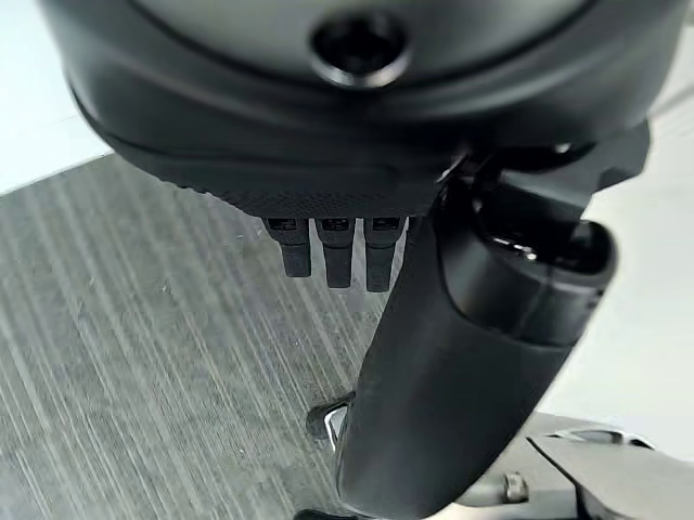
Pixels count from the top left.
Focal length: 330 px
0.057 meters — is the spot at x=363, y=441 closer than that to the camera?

no

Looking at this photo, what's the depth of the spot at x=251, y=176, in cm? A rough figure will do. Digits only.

6

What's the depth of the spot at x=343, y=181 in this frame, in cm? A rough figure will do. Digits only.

6

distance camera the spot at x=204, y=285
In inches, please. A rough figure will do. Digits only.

22

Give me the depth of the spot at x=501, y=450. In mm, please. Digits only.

73

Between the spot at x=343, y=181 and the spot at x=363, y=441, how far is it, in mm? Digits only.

68

